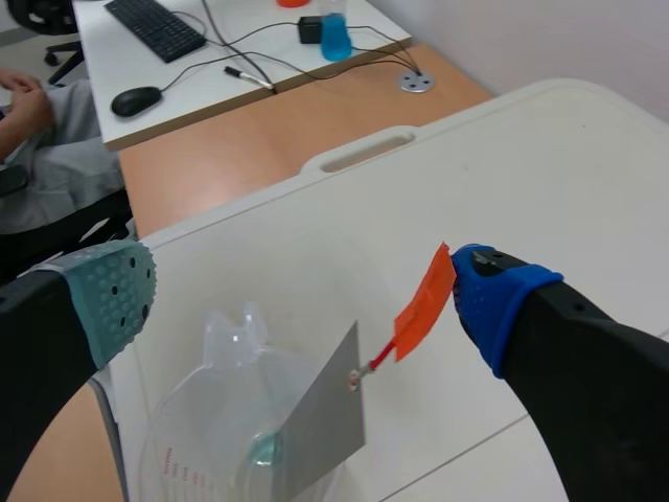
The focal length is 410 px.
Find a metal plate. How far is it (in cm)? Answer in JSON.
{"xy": [412, 83], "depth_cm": 82.4}
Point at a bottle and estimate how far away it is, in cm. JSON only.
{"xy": [336, 41], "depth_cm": 86.8}
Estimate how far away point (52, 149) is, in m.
0.993
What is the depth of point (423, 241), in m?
0.348
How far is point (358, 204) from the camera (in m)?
0.372
